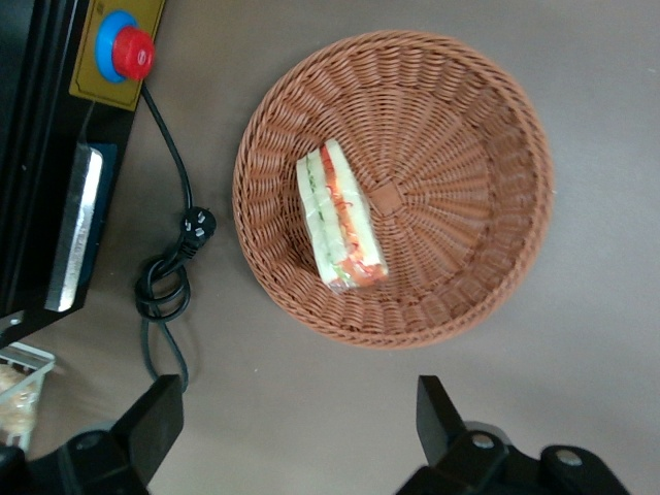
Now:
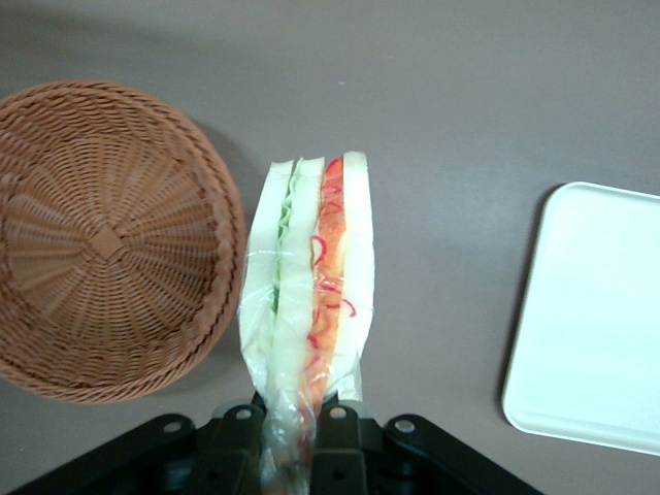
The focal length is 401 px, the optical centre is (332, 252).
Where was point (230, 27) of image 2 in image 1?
out of view
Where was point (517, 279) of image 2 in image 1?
out of view
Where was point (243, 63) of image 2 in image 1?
[556, 32]
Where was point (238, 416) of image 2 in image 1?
on the gripper
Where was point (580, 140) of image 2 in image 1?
out of view
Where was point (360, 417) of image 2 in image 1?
on the gripper
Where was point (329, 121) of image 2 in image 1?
[627, 107]
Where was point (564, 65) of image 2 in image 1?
out of view
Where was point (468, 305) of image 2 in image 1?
out of view
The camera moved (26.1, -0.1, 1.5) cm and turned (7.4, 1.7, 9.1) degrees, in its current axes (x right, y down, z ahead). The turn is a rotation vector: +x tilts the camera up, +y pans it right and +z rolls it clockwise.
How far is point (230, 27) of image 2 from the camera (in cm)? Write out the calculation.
Same point in image 1: out of view, so can't triangulate
Depth by eye ~ 39.8 cm
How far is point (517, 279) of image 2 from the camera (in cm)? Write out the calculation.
Same point in image 1: out of view, so can't triangulate
Depth by eye ~ 41.7 cm
